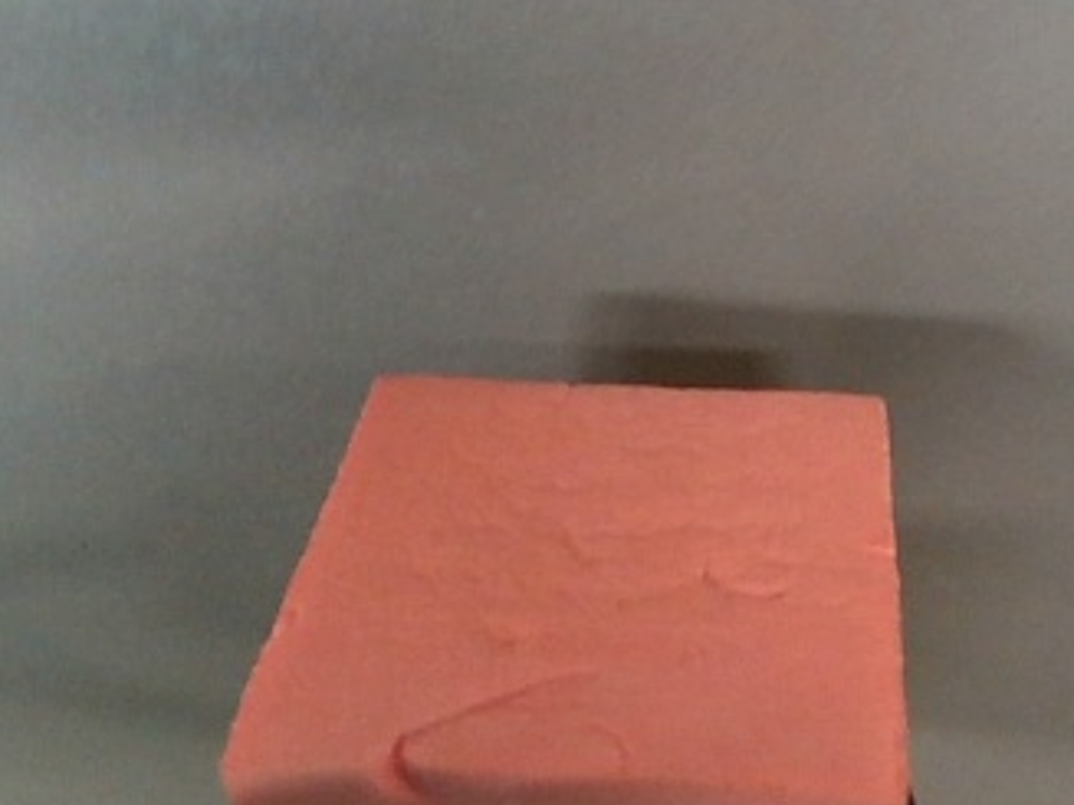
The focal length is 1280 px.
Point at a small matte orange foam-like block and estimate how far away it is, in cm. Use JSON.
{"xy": [569, 754], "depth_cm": 10.9}
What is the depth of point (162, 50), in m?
0.187
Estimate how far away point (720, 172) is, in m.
0.181
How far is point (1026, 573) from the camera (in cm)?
19.6
